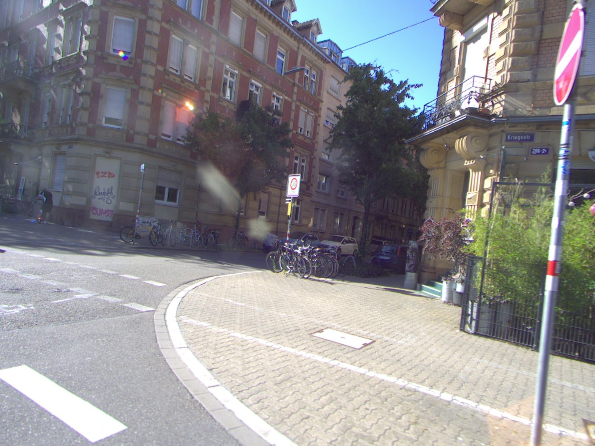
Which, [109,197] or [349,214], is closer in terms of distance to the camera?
[109,197]

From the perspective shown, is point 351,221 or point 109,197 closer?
point 109,197

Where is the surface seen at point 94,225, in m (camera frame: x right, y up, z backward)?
(-10.35, -0.13, -19.32)

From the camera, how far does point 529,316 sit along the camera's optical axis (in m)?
6.02

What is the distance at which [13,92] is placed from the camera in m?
24.7

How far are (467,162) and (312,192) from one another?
2354 centimetres

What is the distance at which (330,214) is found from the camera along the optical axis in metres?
35.9

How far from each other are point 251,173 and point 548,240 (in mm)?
17638

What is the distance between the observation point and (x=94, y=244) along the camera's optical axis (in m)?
14.5

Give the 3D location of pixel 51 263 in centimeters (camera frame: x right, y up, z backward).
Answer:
(-582, -94, -896)

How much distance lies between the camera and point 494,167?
9.10 metres

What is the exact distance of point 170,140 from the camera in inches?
844

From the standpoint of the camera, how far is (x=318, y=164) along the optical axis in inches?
1316

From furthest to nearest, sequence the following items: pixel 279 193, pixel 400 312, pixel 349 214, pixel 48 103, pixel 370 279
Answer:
pixel 349 214
pixel 279 193
pixel 48 103
pixel 370 279
pixel 400 312

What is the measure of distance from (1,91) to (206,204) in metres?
14.8

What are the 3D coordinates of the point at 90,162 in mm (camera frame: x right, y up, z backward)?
(-10627, 2983, -19477)

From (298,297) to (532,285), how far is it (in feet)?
14.6

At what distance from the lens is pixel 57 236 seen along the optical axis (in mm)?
15229

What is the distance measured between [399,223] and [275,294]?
4386cm

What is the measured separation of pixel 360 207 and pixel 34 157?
93.5ft

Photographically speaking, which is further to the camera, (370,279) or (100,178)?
(100,178)

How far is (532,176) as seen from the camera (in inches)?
339

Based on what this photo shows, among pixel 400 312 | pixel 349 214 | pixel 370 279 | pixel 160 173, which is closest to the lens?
pixel 400 312
